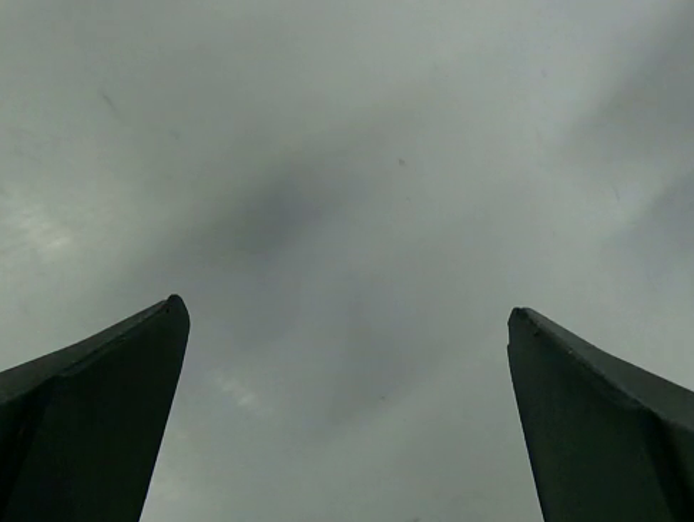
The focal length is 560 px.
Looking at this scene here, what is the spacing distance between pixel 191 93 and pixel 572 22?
262 mm

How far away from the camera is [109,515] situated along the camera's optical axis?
0.359 ft

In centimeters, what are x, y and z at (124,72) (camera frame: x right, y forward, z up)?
(-11.4, 28.6, 9.7)

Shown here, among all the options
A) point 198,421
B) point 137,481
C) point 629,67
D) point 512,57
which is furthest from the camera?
point 629,67

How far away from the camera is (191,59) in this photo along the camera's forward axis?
0.973ft

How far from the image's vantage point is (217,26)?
30.0 centimetres

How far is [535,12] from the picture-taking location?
36.5cm

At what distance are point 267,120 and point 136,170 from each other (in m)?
0.075

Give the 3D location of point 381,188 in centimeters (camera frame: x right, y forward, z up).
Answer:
(2.1, 33.5, 4.3)

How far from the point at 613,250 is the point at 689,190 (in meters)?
0.088

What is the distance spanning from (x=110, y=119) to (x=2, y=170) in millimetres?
56

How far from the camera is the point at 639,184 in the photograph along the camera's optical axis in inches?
15.82

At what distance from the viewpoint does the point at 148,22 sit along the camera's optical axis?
0.948 feet

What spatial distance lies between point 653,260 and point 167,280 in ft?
1.130

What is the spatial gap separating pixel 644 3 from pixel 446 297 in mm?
267

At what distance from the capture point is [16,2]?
27.0 centimetres

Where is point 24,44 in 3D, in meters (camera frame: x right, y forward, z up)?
(-0.156, 0.271, 0.104)

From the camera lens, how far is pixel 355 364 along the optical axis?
1.102 feet

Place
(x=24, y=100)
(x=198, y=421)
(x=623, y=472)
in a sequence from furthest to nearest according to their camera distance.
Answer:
(x=198, y=421) > (x=24, y=100) > (x=623, y=472)

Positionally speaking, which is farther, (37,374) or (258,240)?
(258,240)

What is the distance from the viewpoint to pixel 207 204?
0.994 ft

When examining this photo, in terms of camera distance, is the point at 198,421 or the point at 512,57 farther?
the point at 512,57

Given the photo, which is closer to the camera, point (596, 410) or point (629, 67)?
point (596, 410)
